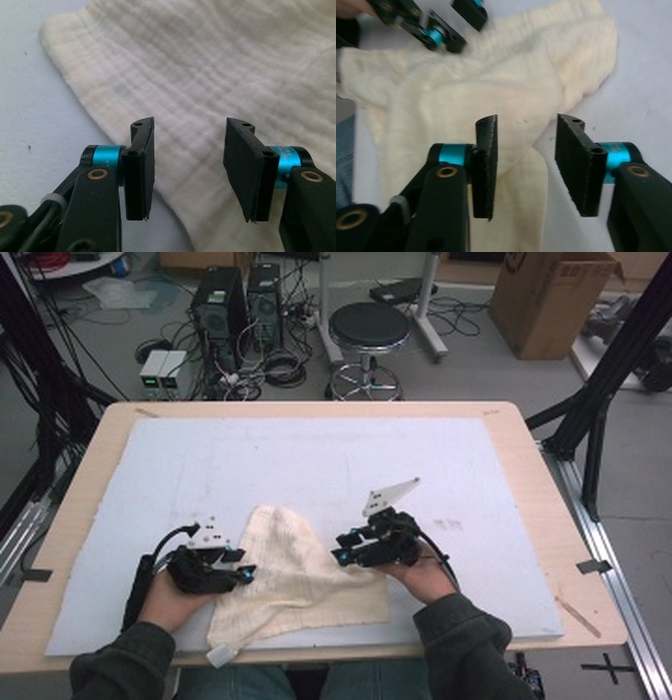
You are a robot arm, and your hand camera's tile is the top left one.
Comparing the surface at x=12, y=153 with the surface at x=175, y=219, the object at greater depth is the surface at x=12, y=153.
A straight line from the cloth at pixel x=238, y=67 to the surface at x=175, y=219 would be 86 millimeters long.
The estimated depth of the cloth at pixel x=238, y=67 from the camera is 127 millimeters.
Looking through the camera, the surface at x=26, y=123 is about 124 millimeters away.
